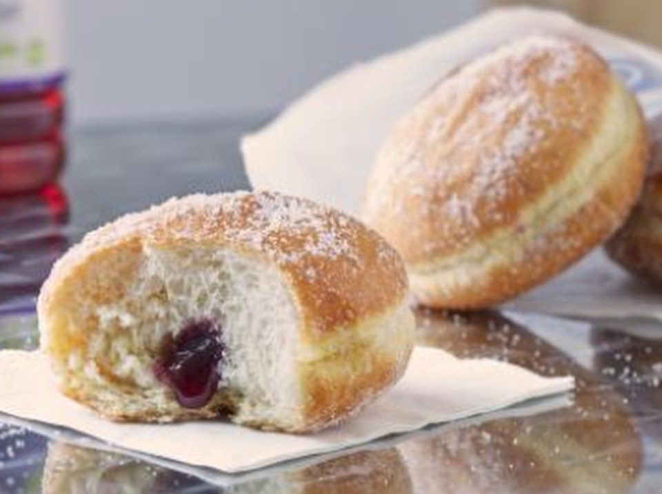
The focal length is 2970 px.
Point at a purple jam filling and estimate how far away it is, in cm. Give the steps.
Position in the image: (192, 363)
Opposite edges: (183, 406), (203, 319)
Span in pixels = sqrt((203 - 183)^2 + (406 - 319)^2) = 89 px
Actual span: about 2.0 cm
Distance = focal length * actual span / span in pixels = 2970 * 2.0 / 89 = 66.7 cm
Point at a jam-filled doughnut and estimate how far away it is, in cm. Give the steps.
Position in the image: (228, 313)
Opposite edges: (41, 316), (410, 311)
Span in pixels = sqrt((410 - 41)^2 + (316 - 311)^2) = 369 px
Actual span: about 8.3 cm
Distance = focal length * actual span / span in pixels = 2970 * 8.3 / 369 = 66.8 cm
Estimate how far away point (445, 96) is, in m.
0.817
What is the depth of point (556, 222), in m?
0.786
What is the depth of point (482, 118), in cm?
79.9
